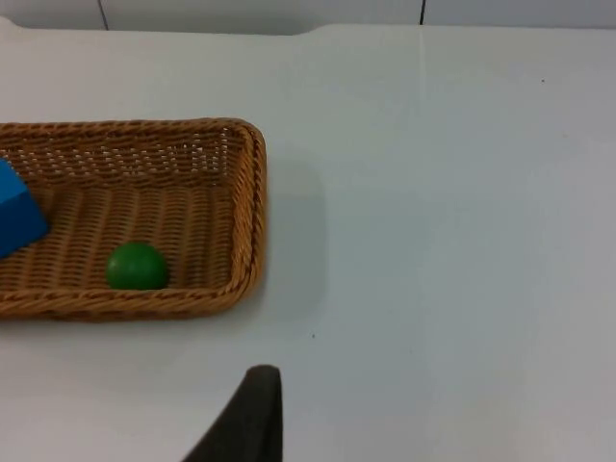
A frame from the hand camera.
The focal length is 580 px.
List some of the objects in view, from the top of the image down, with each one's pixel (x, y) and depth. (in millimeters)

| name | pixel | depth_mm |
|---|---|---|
| brown wicker basket | [194, 190] | 530 |
| green ball | [131, 266] | 429 |

